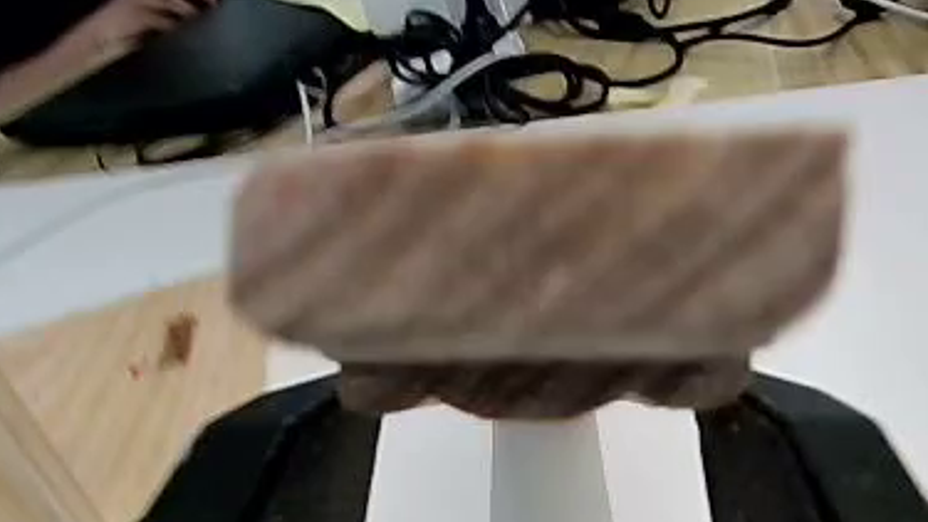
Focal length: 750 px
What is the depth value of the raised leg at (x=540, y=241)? 6.3 cm
